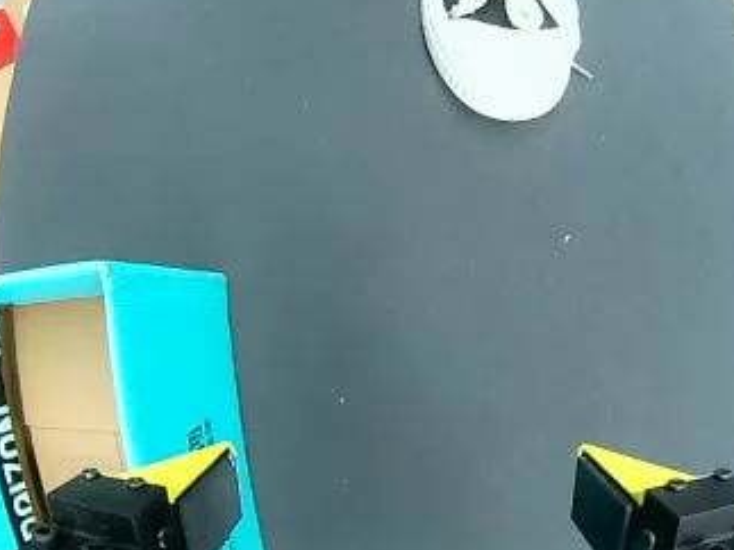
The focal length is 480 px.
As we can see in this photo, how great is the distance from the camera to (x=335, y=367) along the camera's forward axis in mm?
316

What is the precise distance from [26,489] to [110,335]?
0.264m

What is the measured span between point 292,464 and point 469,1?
0.329 meters

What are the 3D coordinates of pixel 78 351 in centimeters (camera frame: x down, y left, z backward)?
(5.8, 22.8, -32.5)

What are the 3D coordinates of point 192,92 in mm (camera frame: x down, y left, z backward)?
(-136, 133, -325)

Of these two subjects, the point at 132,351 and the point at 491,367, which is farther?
the point at 491,367

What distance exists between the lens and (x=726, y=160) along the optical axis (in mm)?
300

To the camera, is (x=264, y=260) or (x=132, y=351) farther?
(x=264, y=260)

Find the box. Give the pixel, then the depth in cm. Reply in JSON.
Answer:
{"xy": [69, 369], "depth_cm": 32.5}

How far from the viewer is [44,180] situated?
1.095 feet

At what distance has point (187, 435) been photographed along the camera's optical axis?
23.0cm

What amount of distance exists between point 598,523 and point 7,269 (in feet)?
1.468

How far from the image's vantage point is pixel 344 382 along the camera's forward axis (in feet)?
1.036

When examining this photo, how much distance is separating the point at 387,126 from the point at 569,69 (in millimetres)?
131

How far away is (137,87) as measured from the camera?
0.328 metres

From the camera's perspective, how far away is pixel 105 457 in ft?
1.054

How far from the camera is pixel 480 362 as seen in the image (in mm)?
311

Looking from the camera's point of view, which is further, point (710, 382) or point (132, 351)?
point (710, 382)
